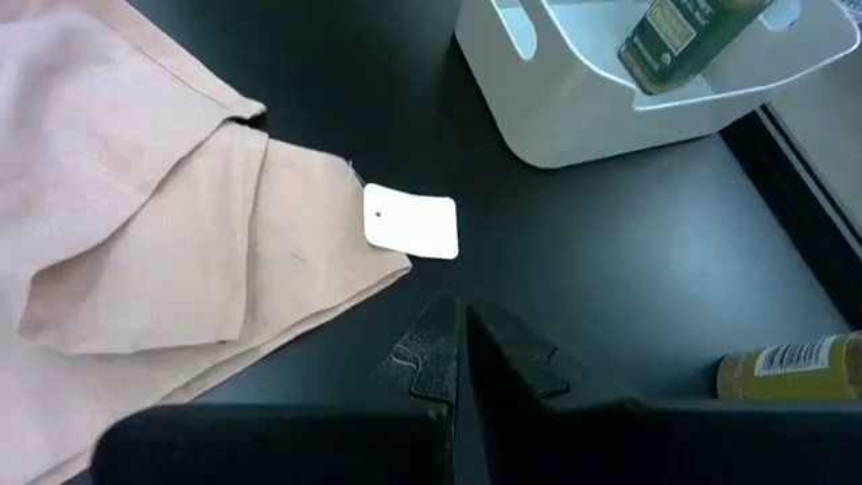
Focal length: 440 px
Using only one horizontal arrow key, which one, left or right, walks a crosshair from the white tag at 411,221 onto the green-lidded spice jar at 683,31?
right
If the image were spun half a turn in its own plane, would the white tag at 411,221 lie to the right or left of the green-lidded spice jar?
right
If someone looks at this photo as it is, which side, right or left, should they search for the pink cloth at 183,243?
left
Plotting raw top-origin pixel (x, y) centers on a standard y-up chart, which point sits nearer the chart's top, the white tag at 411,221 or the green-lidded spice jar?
the white tag
